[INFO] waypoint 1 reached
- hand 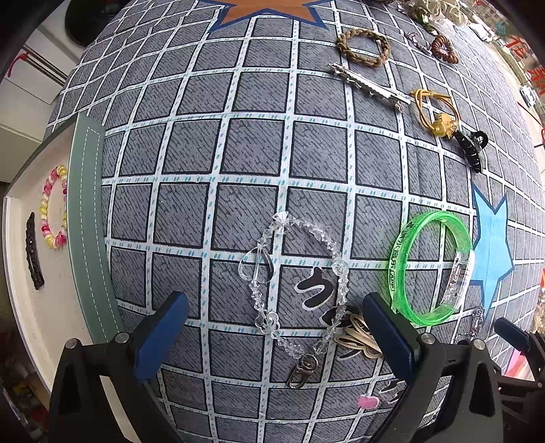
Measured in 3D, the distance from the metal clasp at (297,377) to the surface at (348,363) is four centimetres.
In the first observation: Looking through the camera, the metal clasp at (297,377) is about twelve centimetres away.
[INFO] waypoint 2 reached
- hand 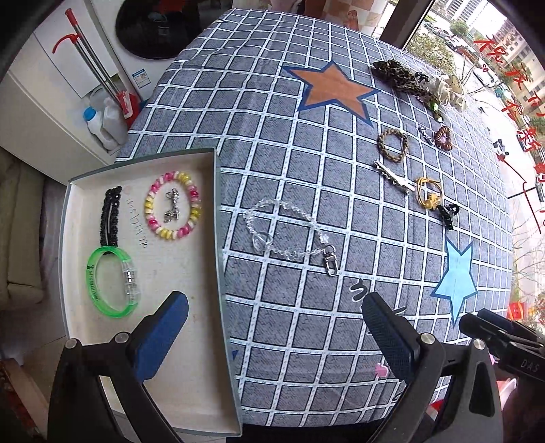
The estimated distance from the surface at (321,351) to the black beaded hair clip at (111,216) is twenty-eight centimetres.
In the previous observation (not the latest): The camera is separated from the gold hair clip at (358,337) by eleven centimetres.
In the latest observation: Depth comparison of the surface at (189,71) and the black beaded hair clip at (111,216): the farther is the surface at (189,71).
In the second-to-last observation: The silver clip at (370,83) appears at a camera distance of eleven centimetres.
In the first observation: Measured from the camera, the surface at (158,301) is twelve centimetres away.
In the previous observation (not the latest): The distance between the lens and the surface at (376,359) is twelve centimetres.
